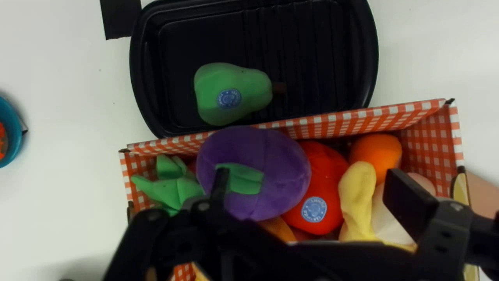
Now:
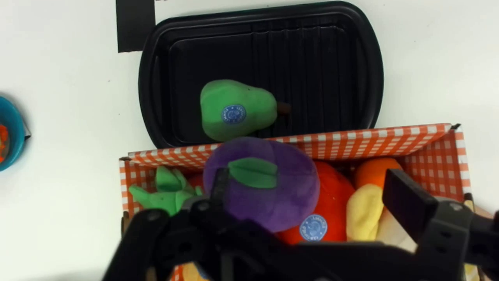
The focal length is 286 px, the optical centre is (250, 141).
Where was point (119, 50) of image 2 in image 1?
[107, 37]
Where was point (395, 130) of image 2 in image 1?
[390, 108]
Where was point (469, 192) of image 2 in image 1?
[462, 165]
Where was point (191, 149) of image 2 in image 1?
[188, 138]
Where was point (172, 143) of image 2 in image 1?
[170, 129]
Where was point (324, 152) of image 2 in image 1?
[321, 132]
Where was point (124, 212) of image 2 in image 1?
[129, 202]
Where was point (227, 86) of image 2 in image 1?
[220, 71]
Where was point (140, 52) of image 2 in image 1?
[129, 38]
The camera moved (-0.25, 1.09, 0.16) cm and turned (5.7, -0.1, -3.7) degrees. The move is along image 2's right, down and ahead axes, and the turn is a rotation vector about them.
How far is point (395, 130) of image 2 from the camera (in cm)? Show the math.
Same point in image 1: (390, 108)
Lens distortion: small
With the camera's turn undone = (390, 108) rotated by (-5.7, 0.1, 3.7) degrees = (391, 146)
Parallax in y = 146 − 130 = 16 px
Pixels from centre = 146 − 141 = 5 px
Depth = (focal length × move down − pixels from centre × move ahead) ÷ parallax = (286 × 1.09 − 5 × 0.16) ÷ 16 = (311.74 − 0.8) ÷ 16 = 310.94 ÷ 16 = 19.4 cm
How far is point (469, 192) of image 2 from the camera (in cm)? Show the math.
Same point in image 1: (462, 165)
Lens distortion: small
With the camera's turn undone = (462, 165) rotated by (-5.7, 0.1, 3.7) degrees = (463, 208)
Parallax in y = 208 − 192 = 16 px
Pixels from centre = 208 − 141 = 67 px
Depth = (focal length × move down − pixels from centre × move ahead) ÷ parallax = (286 × 1.09 − 67 × 0.16) ÷ 16 = (311.74 − 10.72) ÷ 16 = 301.02 ÷ 16 = 18.8 cm
